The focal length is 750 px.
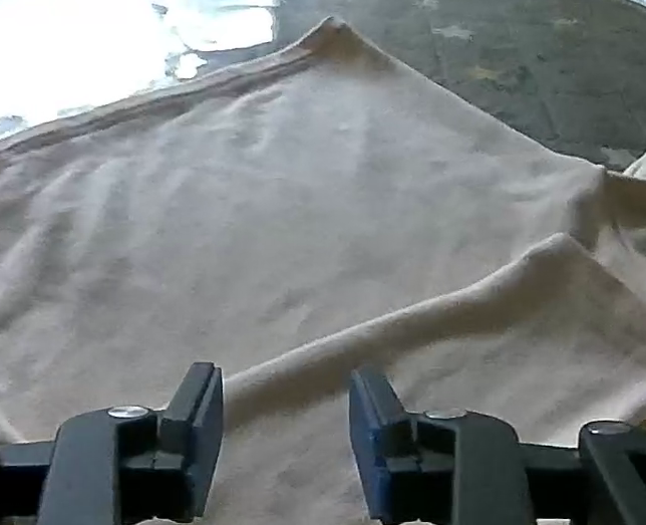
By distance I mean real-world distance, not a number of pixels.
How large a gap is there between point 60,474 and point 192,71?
368 millimetres

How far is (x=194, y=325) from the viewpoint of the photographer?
26.8 centimetres

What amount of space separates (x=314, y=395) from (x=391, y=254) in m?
0.081

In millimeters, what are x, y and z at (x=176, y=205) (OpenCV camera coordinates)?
(-64, -25, 320)

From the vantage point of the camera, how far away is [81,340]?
262 mm

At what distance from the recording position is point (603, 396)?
23.3cm

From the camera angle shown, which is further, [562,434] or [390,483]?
[562,434]

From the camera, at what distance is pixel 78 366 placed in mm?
252

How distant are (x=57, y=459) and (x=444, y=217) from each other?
24.2 cm

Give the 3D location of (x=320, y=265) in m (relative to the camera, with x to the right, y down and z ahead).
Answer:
(-0.001, 0.001, 0.291)

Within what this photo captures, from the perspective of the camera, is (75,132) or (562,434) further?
(75,132)

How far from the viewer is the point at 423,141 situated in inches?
14.17

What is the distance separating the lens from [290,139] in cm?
36.3

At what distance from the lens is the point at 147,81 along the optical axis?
0.417 m

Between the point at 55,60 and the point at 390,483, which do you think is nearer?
the point at 390,483

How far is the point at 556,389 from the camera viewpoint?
0.239 m

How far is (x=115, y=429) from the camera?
103 millimetres

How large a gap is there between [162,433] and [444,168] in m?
0.258

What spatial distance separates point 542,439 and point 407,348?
0.186 feet

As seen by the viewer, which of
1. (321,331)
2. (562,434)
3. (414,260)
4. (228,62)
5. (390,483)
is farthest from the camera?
(228,62)

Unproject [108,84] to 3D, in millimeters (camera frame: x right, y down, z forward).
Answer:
(-124, -102, 414)

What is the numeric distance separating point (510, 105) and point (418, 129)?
0.067 meters

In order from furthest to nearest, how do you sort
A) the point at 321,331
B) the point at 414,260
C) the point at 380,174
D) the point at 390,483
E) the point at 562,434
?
the point at 380,174 > the point at 414,260 > the point at 321,331 > the point at 562,434 > the point at 390,483
